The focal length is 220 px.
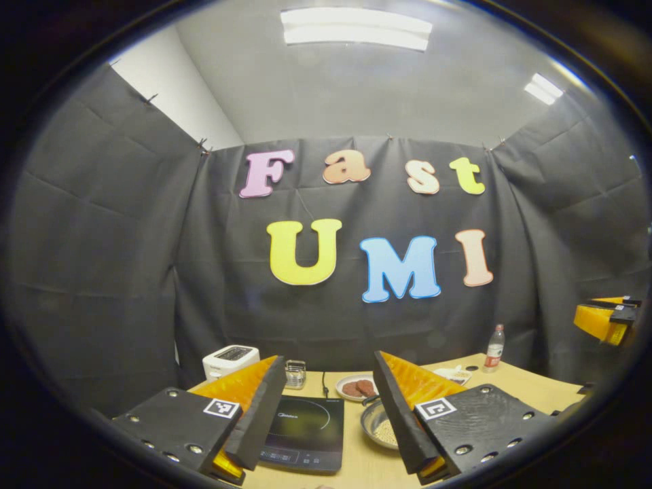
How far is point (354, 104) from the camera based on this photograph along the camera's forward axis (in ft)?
6.155

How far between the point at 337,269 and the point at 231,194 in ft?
2.441

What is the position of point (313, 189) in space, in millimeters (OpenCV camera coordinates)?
(-65, -323, 1079)

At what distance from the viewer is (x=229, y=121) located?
200.2cm

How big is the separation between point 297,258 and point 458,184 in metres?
0.997

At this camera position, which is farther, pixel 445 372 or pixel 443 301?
pixel 443 301

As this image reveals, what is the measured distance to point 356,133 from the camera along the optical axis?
7.472 feet

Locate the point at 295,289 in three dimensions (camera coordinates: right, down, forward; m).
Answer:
(-0.138, 0.228, 0.940)

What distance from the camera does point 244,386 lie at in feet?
0.312

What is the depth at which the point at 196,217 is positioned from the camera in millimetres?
1056

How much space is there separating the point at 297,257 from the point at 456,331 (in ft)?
2.866

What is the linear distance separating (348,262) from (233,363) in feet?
2.172

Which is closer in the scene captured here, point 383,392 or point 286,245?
point 383,392

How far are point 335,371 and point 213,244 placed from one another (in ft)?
3.057

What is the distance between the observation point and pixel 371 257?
95.6 centimetres

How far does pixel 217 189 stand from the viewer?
1.128 metres

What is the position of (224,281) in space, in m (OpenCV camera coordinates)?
(-0.494, 0.200, 0.958)

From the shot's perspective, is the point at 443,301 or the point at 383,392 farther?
the point at 443,301

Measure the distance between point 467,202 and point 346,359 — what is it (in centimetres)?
111.6

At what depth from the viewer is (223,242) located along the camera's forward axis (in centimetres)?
101.7

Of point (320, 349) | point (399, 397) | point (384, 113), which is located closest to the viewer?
point (399, 397)

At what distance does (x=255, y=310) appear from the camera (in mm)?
923

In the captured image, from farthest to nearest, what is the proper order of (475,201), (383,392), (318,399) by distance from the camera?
(475,201)
(318,399)
(383,392)
